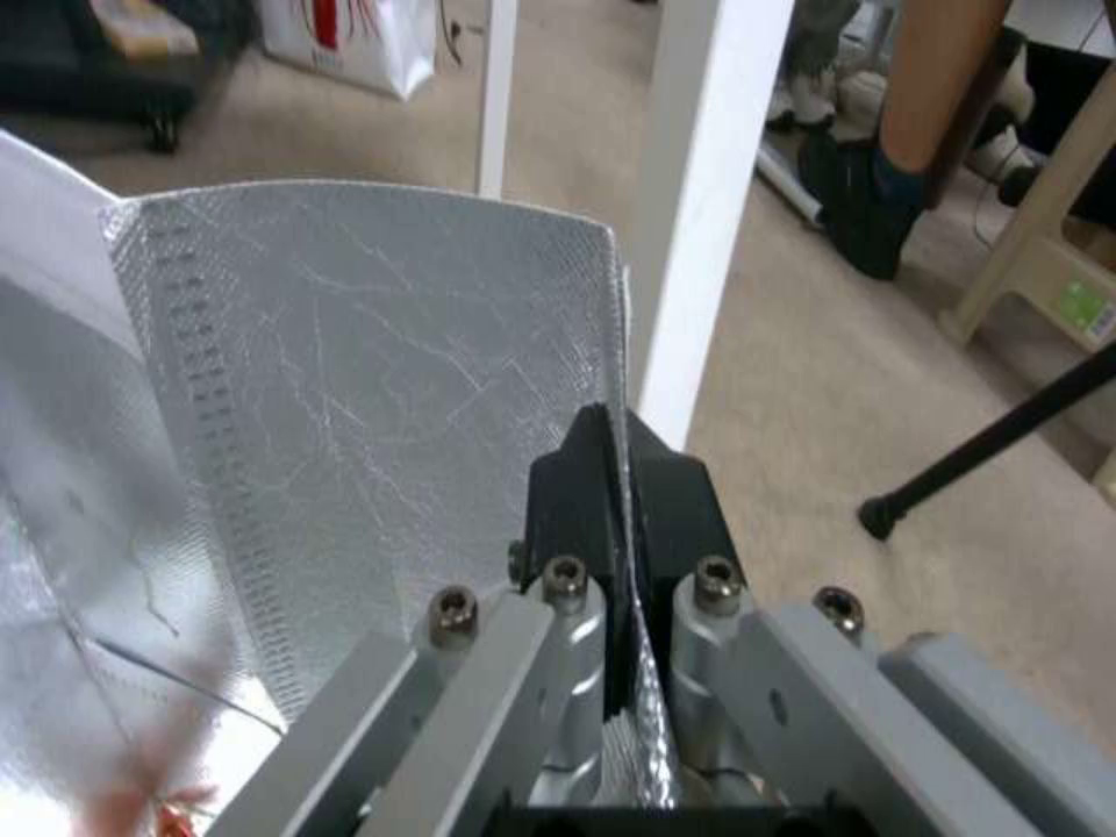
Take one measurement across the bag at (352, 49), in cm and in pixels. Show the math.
Physical size: about 32.9 cm
Opposite edges: (265, 49), (434, 49)
Apparent size = 434 - 265 = 169 px
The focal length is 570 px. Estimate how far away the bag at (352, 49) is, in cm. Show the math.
Distance from the camera = focal length * physical size / apparent size = 570 * 32.9 / 169 = 111.0 cm
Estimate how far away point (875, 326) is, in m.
0.817
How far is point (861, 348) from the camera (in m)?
0.763
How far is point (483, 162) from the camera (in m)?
0.732
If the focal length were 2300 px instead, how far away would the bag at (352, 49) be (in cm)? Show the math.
Distance from the camera = focal length * physical size / apparent size = 2300 * 32.9 / 169 = 447.8 cm
